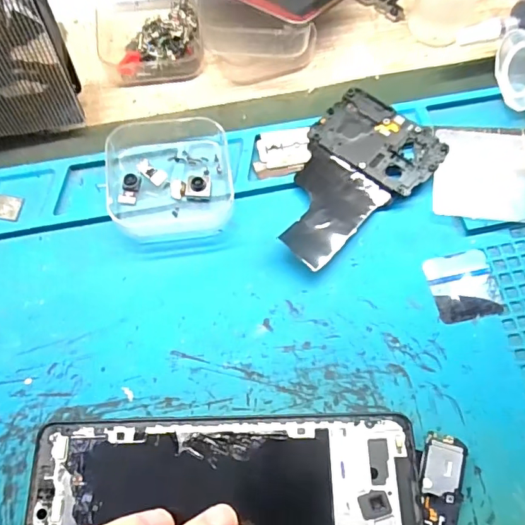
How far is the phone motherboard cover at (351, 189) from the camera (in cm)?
25.2
